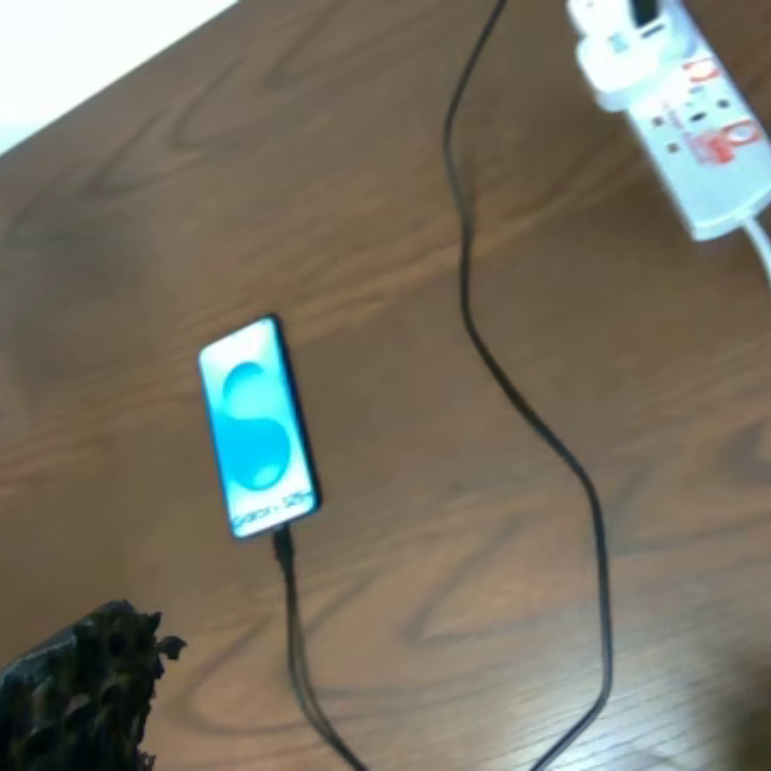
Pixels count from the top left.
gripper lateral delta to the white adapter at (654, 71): Right by 11.3cm
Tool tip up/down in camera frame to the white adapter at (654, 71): Up
